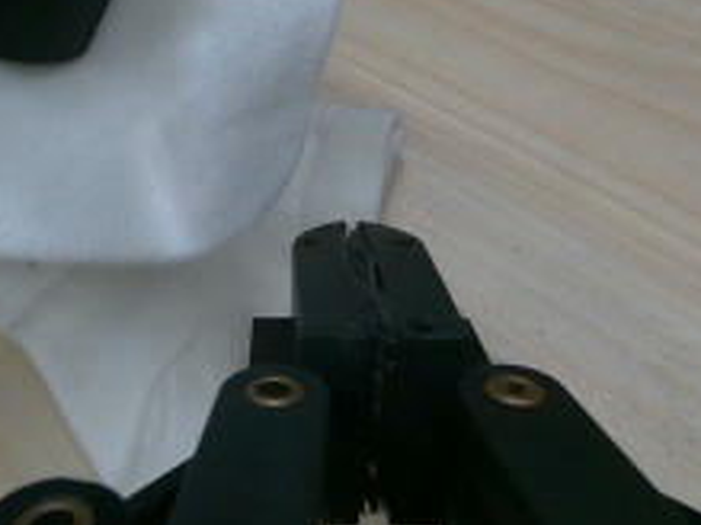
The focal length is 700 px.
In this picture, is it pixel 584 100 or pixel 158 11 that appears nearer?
pixel 158 11

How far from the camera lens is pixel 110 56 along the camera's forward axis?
0.09 m

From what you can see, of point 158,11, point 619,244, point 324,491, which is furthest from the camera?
point 619,244

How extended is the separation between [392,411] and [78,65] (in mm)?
59

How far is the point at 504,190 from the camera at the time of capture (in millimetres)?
152

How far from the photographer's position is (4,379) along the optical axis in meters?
0.13

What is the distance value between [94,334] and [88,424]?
0.069ft

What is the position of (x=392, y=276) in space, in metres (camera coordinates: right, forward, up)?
(0.005, 0.083, -0.002)

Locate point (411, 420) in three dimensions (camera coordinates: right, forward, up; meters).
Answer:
(0.006, 0.073, -0.016)

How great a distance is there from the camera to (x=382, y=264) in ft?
0.28

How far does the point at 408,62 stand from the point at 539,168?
4.3 cm

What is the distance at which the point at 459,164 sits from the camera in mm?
156

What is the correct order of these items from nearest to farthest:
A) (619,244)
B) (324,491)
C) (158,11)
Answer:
(324,491)
(158,11)
(619,244)

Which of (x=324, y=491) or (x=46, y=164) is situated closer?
(x=324, y=491)

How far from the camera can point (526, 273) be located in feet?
0.47

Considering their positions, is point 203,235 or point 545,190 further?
point 545,190

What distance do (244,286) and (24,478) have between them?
2.10 inches

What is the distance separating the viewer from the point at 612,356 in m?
0.13

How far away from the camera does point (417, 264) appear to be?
0.286 feet

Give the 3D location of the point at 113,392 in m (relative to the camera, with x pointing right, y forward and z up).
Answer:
(-0.043, 0.123, -0.023)

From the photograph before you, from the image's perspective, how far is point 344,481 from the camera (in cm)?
7.7

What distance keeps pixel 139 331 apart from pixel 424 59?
9.6cm
